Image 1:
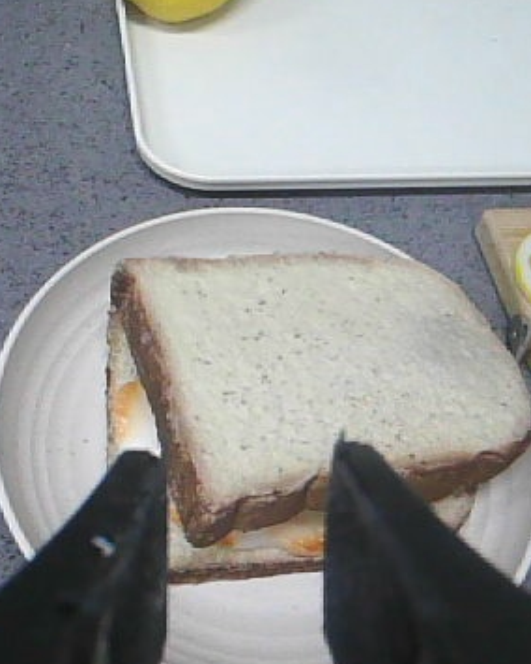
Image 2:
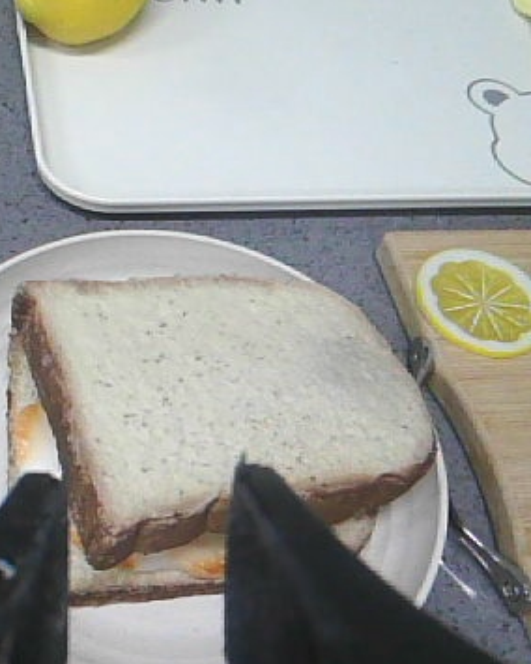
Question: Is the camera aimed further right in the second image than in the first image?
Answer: Yes

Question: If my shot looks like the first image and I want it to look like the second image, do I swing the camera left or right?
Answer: Right

